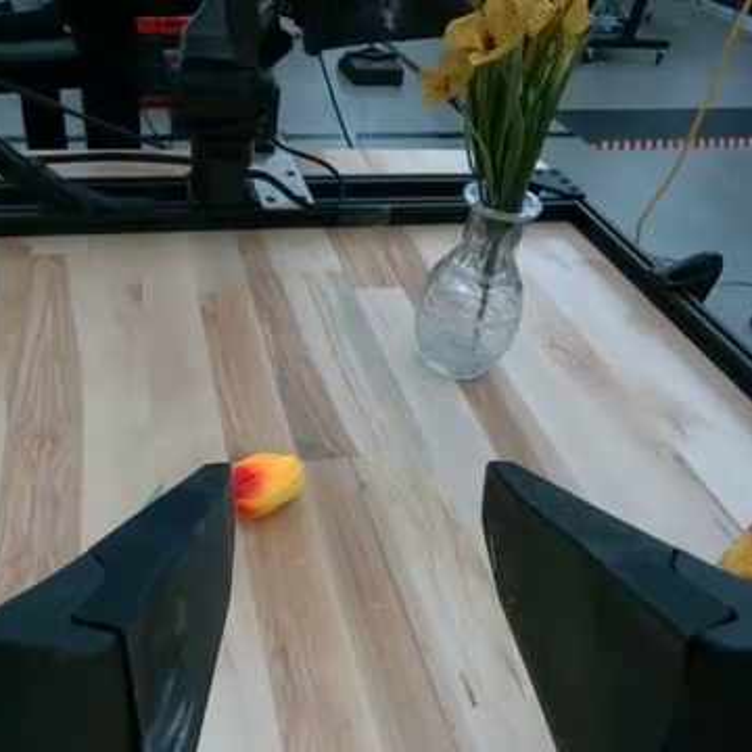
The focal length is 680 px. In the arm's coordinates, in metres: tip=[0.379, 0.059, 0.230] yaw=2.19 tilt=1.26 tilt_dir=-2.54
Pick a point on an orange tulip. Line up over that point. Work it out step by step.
Orange tulip: at (268, 473)
Spot straight below the gripper: below the image
Gap right in the image ≈ -0.016 m
Gap up in the image ≈ 0.194 m
Image right, in the arm's axes = (cos(yaw), sin(yaw)) = (cos(2.19), sin(2.19)) = (-0.580, 0.814)
Image up, in the arm's axes = (-sin(yaw), cos(yaw)) = (-0.814, -0.580)
Move = gap right × image right + gap up × image up = -0.016 × (-0.580, 0.814) + 0.194 × (-0.814, -0.580) = (-0.149, -0.126) m
New position = tip + move = (0.379, 0.059) + (-0.149, -0.126) = (0.230, -0.067) m
Length of the move = √((-0.149)² + (-0.126)²) = 0.195 m
Lined up already (within 0.02 m)? 0.195 ≥ 0.02, so no
